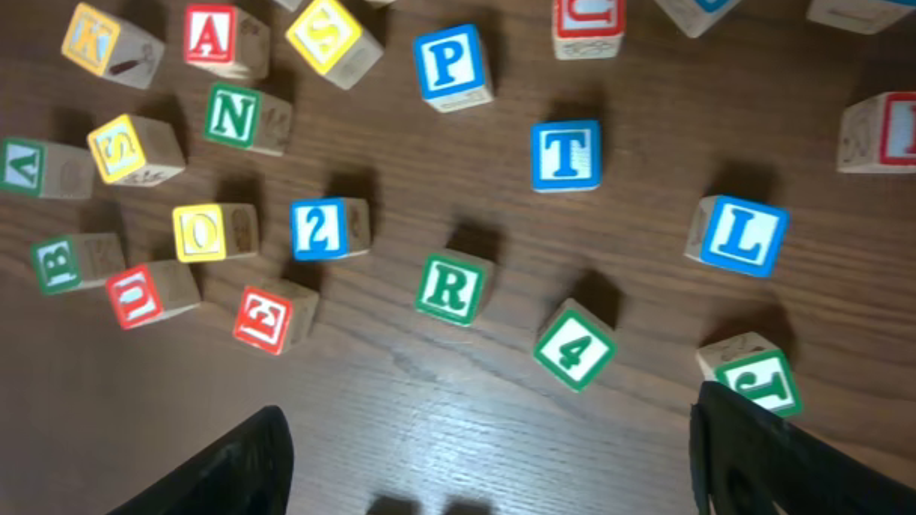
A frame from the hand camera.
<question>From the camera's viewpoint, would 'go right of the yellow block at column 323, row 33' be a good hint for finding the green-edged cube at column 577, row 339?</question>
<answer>Yes</answer>
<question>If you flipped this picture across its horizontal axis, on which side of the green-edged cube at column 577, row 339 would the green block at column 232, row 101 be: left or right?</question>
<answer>Left</answer>
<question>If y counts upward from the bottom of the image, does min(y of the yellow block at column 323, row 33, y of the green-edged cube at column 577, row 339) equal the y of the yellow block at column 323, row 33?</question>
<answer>No</answer>
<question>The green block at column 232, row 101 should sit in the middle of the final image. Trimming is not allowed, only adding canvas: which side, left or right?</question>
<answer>Left</answer>
